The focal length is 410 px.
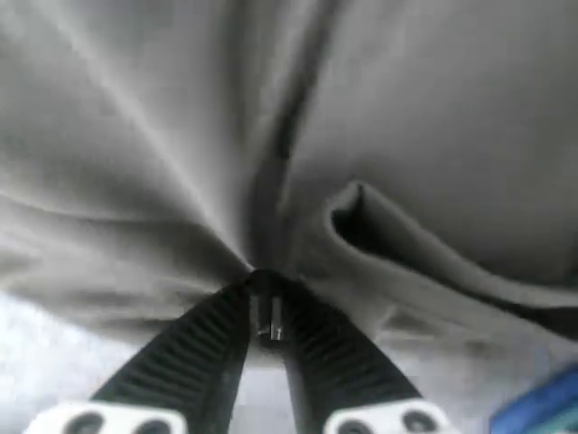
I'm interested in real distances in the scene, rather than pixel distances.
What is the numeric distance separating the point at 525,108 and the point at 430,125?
0.076ft

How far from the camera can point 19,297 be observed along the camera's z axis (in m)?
0.17

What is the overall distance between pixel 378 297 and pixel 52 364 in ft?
0.56

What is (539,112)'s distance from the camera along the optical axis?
0.343ft

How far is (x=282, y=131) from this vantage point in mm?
117

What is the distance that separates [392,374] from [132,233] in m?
0.10

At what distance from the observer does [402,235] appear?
0.12 meters

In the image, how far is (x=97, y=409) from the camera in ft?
0.24

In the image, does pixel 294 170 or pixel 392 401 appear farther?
pixel 294 170

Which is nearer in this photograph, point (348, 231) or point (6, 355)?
point (348, 231)

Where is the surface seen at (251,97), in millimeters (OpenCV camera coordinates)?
(-13, -33, 113)

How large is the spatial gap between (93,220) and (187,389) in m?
0.08

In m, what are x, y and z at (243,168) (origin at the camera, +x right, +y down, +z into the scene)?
(-0.016, -0.015, 0.123)

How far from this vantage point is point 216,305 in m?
0.11

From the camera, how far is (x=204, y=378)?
0.287 ft

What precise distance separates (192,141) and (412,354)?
0.372ft

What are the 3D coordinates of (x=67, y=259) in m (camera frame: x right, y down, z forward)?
(-0.083, 0.015, 0.147)

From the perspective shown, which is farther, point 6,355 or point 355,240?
point 6,355

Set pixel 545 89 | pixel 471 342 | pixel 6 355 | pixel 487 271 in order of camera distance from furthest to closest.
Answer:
1. pixel 6 355
2. pixel 471 342
3. pixel 487 271
4. pixel 545 89

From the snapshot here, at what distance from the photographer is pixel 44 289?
0.16m

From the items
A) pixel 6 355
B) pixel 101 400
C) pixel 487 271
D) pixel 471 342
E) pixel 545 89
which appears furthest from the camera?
pixel 6 355

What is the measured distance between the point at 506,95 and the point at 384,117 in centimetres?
3.1

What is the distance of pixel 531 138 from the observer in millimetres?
108
